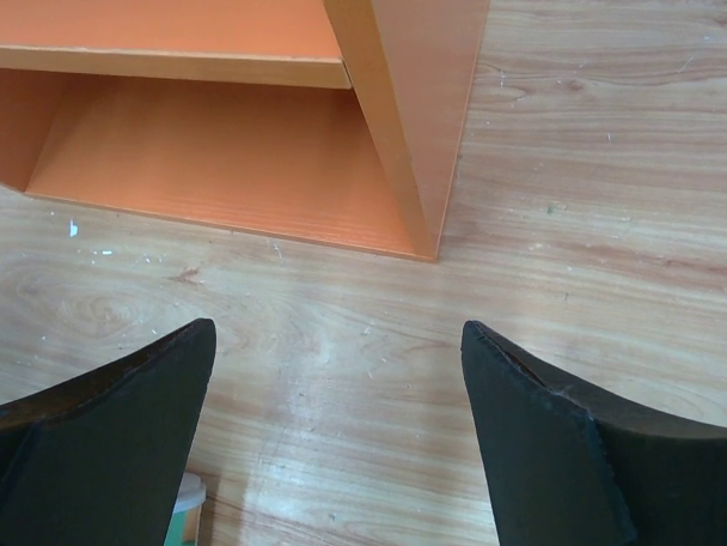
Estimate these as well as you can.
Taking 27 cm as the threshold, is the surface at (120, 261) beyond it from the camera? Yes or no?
yes
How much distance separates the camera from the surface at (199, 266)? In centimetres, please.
I'd estimate 33.1 cm.
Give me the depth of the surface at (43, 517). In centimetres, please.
I'd estimate 6.9 cm.
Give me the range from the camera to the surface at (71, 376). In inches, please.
13.0 in.
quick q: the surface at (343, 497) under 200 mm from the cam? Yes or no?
no
